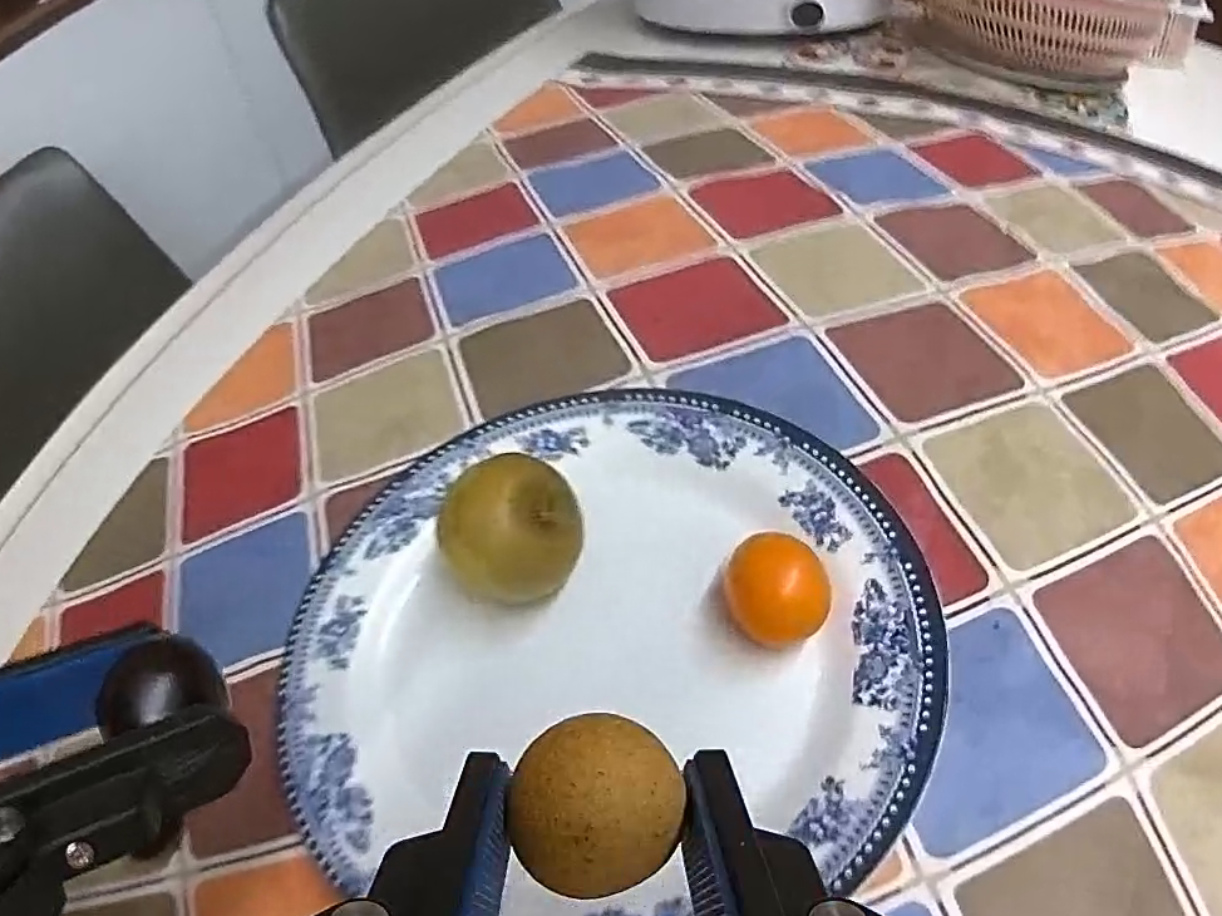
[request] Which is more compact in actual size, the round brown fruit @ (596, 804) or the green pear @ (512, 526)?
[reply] round brown fruit
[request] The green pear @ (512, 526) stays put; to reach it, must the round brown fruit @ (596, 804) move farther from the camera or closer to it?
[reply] farther
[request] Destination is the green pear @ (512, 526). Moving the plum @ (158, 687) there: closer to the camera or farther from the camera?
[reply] farther
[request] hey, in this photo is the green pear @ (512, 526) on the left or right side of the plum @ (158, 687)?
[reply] right
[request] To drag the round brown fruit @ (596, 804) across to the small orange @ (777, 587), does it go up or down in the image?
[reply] up
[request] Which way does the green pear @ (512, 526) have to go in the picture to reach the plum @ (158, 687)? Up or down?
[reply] down
